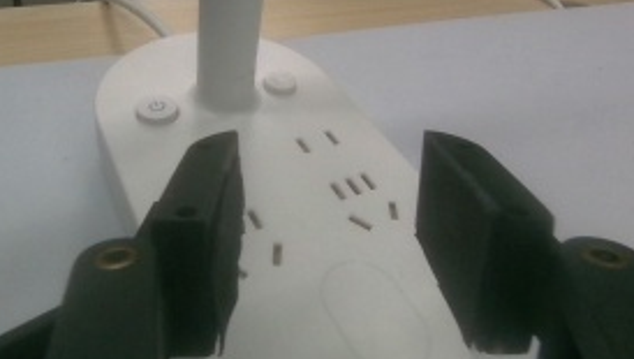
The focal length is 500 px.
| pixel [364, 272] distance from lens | 152 mm. |
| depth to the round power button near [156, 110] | 182 mm. |
